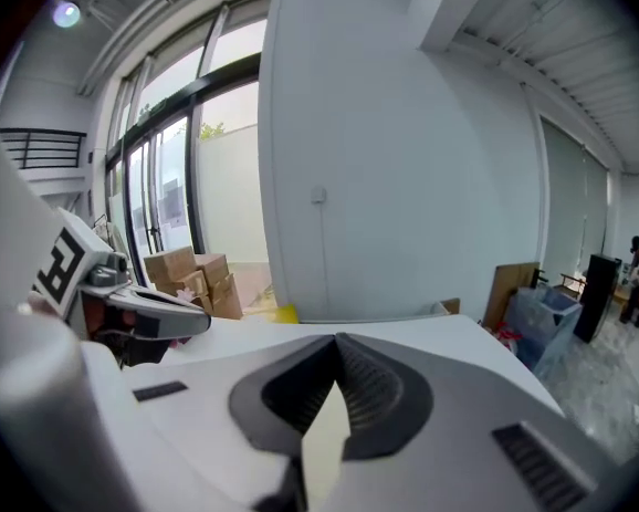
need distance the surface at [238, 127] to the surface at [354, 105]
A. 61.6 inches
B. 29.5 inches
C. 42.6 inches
C. 42.6 inches
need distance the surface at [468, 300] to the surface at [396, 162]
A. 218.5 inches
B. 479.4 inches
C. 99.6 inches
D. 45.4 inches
D. 45.4 inches
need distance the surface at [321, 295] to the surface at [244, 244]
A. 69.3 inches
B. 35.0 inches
B. 35.0 inches
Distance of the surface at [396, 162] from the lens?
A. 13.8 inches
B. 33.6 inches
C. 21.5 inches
B. 33.6 inches
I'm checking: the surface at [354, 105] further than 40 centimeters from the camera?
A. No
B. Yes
B. Yes
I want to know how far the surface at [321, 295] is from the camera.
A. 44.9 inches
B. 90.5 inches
A. 44.9 inches
